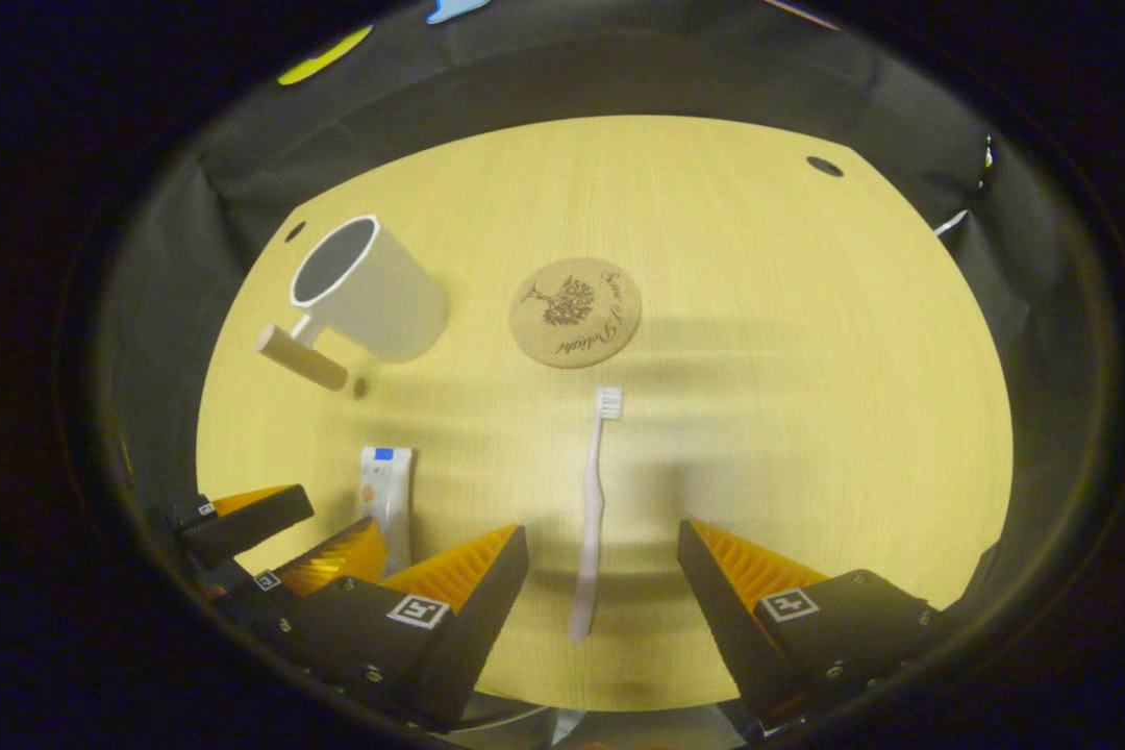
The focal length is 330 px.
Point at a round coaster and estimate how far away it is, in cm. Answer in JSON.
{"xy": [575, 314], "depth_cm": 21.6}
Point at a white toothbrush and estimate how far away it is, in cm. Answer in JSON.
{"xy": [607, 394], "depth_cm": 20.0}
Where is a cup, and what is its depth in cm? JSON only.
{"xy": [367, 295], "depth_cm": 14.4}
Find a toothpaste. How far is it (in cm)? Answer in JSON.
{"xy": [385, 461], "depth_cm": 17.9}
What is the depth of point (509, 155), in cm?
32.9
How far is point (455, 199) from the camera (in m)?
0.290
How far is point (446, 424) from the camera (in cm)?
20.2
